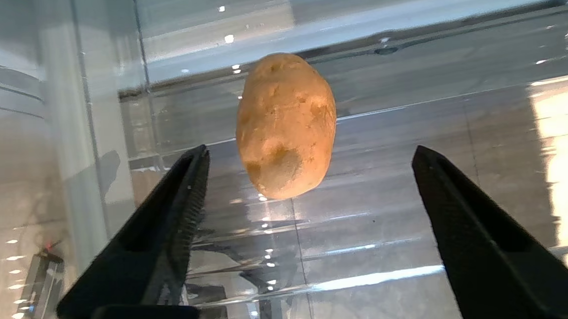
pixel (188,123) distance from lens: 0.316 metres
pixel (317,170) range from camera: 0.189 metres
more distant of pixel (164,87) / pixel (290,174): pixel (164,87)
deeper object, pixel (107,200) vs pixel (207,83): pixel (207,83)
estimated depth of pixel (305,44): 0.289 metres
